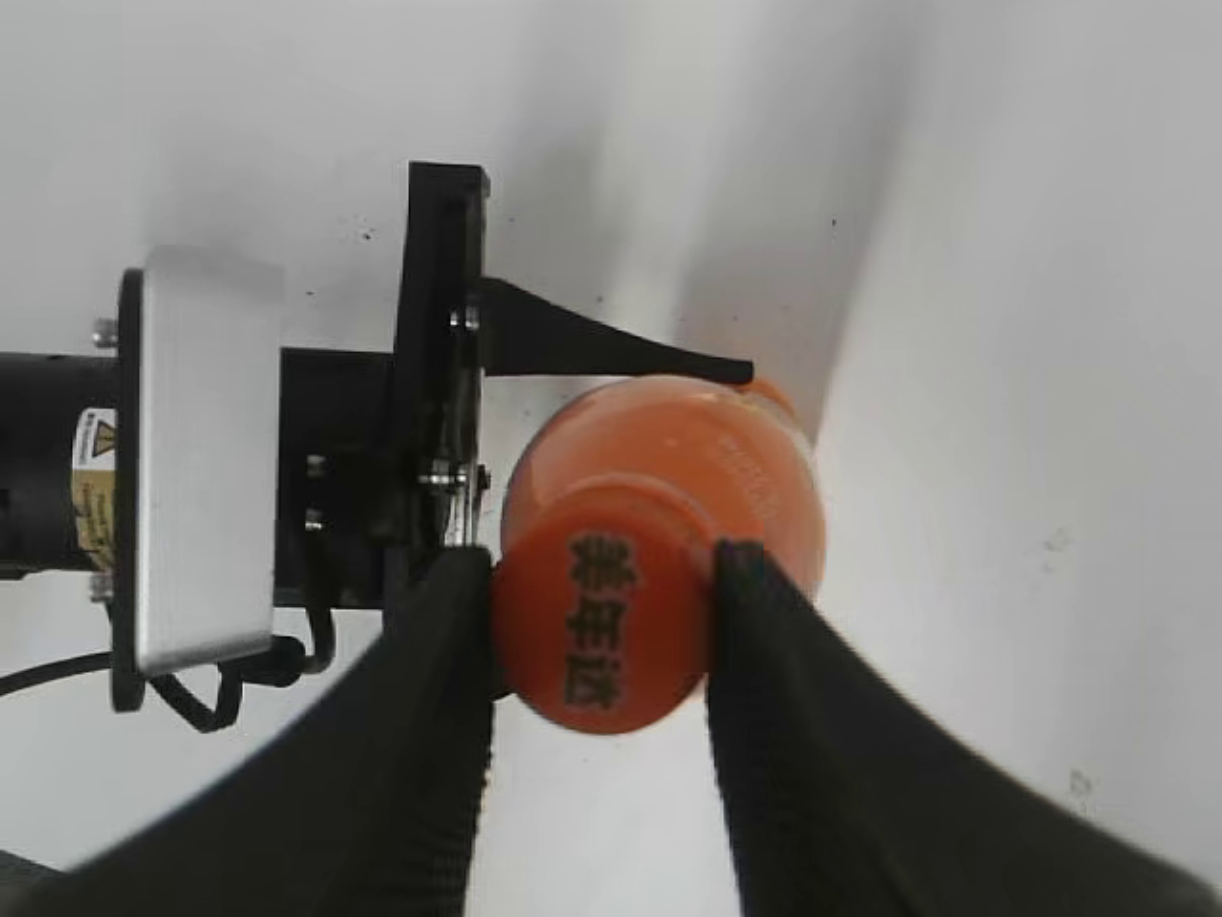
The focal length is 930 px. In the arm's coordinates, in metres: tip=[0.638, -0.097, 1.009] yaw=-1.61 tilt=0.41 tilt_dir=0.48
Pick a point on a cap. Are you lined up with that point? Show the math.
Cap: pixel (602, 627)
Spot straight below the gripper: (606, 619)
Error right in the picture ≈ 0.001 m
Error up in the picture ≈ 0.001 m
Picture right, in the arm's axes = (cos(yaw), sin(yaw)) = (cos(-1.61), sin(-1.61)) = (-0.039, -0.999)
Picture up, in the arm's axes = (-sin(yaw), cos(yaw)) = (0.999, -0.039)
Move = error right × picture right + error up × picture up = 0.001 × (-0.039, -0.999) + 0.001 × (0.999, -0.039) = (0.001, -0.001) m
Target = tip + move = (0.638, -0.097) + (0.001, -0.001) = (0.639, -0.098) m
Length of the move = √(0.001² + (-0.001)²) = 0.001 m
Lined up (within 0.02 m)? 0.001 < 0.02, so yes
